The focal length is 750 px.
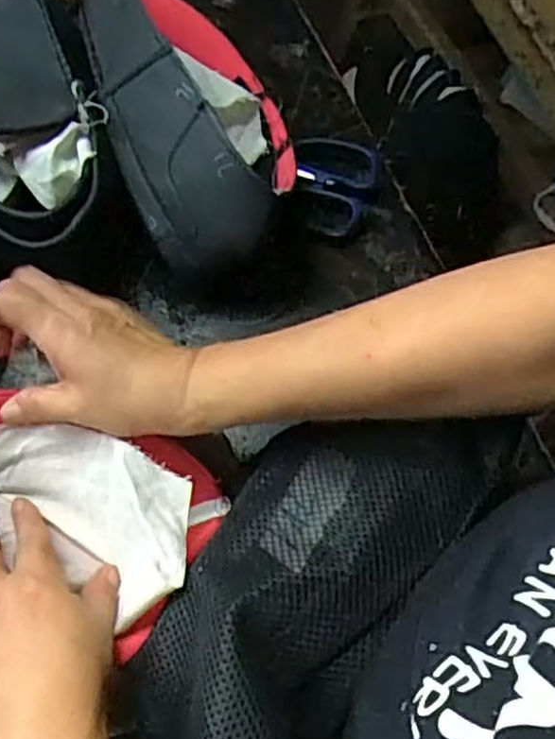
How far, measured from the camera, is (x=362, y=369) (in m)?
0.36

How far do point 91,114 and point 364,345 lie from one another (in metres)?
0.28

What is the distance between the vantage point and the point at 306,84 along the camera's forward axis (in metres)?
0.62

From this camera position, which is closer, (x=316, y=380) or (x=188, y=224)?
(x=316, y=380)

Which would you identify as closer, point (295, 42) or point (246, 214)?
point (246, 214)

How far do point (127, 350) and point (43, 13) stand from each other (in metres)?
0.30

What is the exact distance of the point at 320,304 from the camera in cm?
54.0

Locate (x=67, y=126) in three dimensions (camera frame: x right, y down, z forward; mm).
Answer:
(-136, -157, 494)

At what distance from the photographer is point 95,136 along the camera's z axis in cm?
49.1

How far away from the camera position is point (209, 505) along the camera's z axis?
0.44 m

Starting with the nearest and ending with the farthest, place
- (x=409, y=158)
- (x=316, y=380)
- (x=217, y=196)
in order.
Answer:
(x=316, y=380), (x=217, y=196), (x=409, y=158)

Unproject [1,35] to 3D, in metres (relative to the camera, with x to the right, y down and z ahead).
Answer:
(-0.204, -0.245, 0.565)

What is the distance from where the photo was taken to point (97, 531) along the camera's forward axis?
0.42 metres

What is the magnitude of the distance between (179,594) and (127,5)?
15.27 inches

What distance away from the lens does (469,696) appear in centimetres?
25.1

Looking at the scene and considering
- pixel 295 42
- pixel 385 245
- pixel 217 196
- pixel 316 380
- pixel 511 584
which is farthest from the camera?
pixel 295 42

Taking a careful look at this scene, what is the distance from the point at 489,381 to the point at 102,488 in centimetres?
22.0

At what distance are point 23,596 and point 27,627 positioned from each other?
20mm

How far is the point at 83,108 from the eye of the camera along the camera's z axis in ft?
1.68

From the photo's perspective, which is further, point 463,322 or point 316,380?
point 316,380

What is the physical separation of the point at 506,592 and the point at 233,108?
37.7 cm

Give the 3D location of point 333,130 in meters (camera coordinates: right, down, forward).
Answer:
(0.042, -0.182, 0.598)

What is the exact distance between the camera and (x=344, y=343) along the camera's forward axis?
0.37 m
